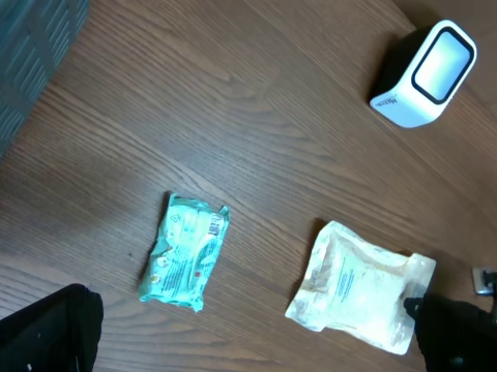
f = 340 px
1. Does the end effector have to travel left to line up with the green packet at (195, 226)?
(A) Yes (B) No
A
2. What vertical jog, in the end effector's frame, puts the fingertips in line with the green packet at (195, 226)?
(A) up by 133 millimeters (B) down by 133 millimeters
B
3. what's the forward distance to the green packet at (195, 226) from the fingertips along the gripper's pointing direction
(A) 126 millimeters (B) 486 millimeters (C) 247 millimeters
C
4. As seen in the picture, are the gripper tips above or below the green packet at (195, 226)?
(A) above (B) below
B
